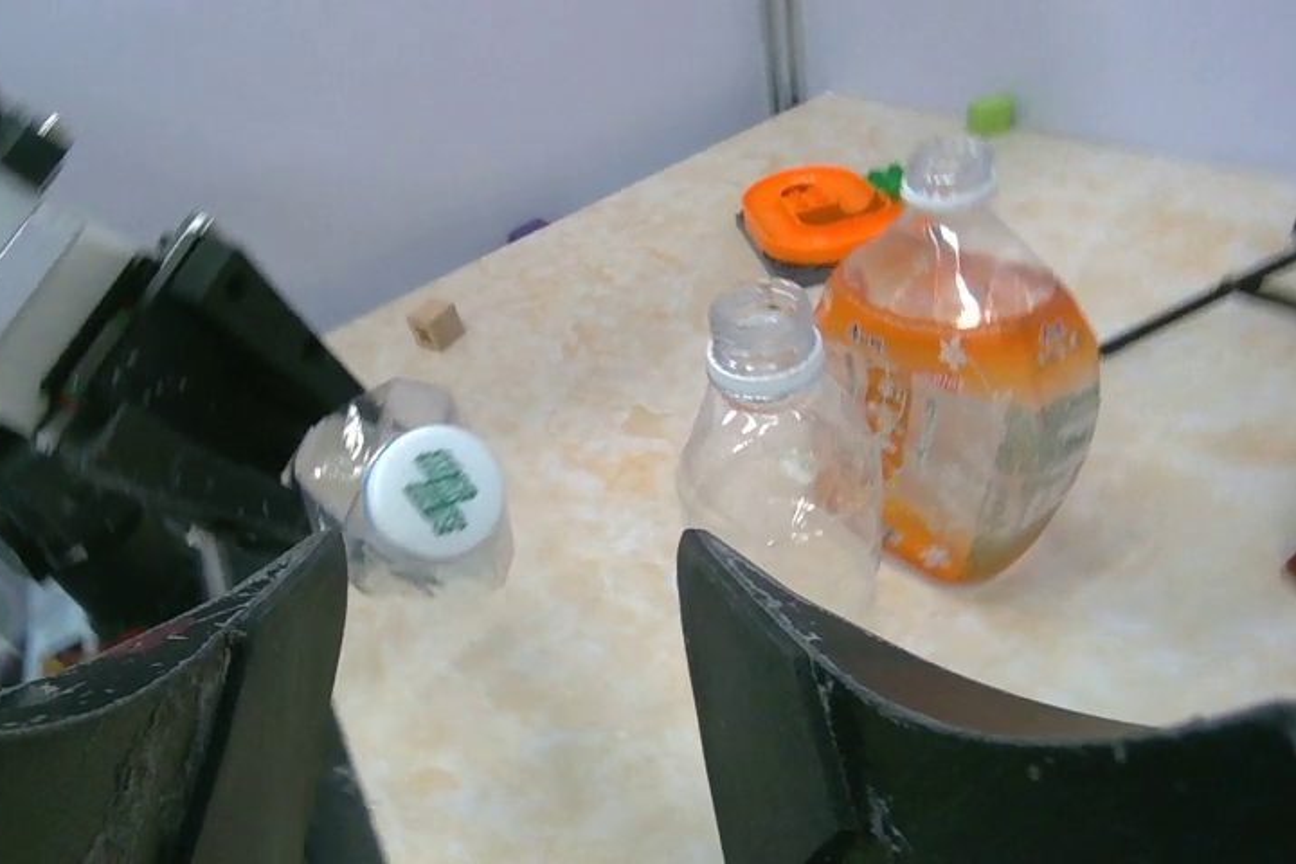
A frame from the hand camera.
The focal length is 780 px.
i need the depth for the white cap at 436,494
Use millimetres. Leave out the unit.
165
What distance is the bottle at 962,341 from the camera at, in millimetres? Leave out the unit.
278
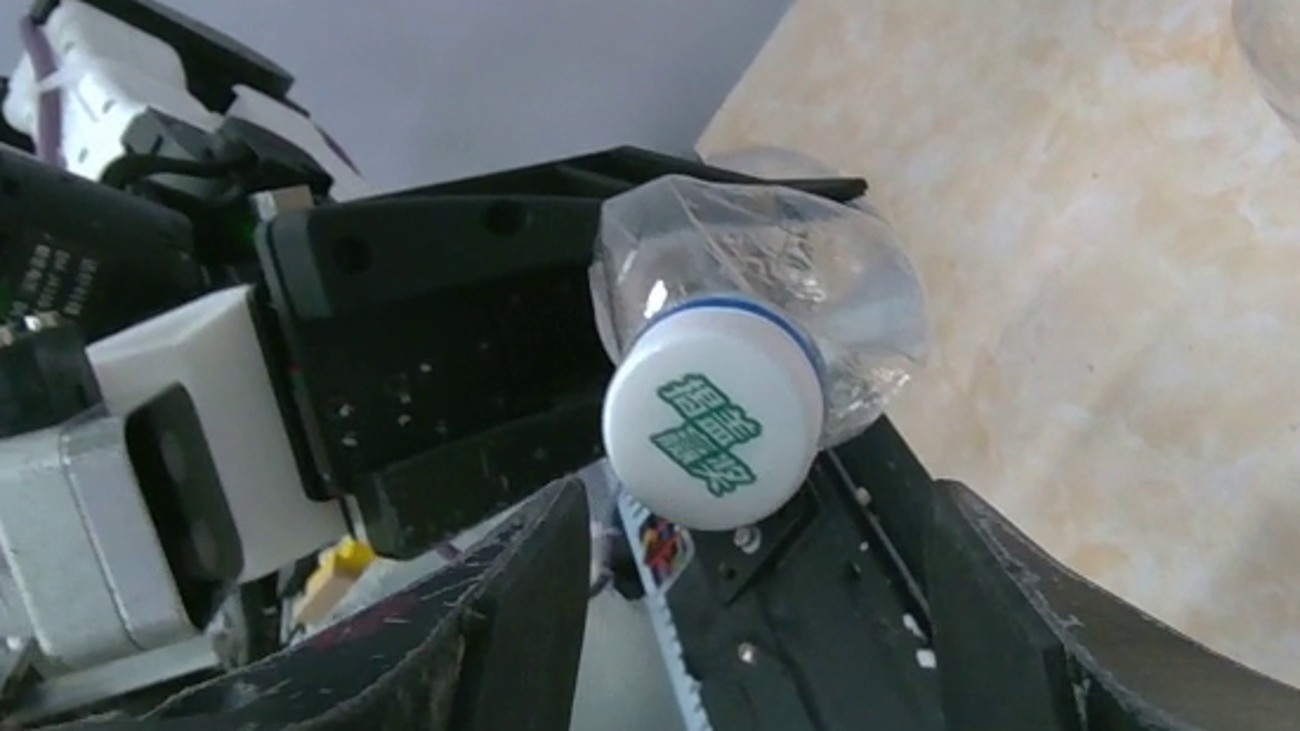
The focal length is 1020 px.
i need the depth for the white cap at 713,399
Use millimetres. Leave out the unit.
136
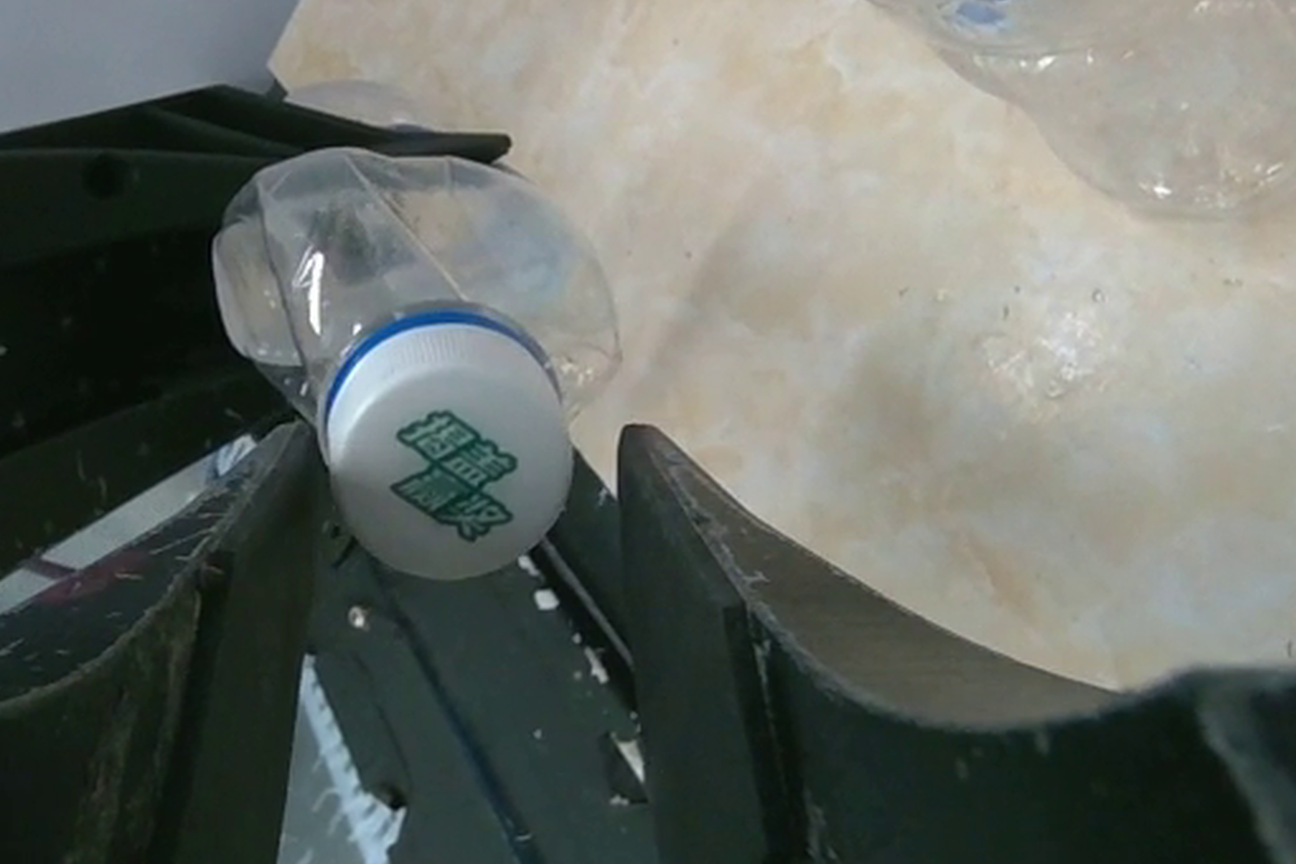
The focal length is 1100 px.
i need the depth for the white cap at 448,445
Use millimetres. Leave out the unit.
130
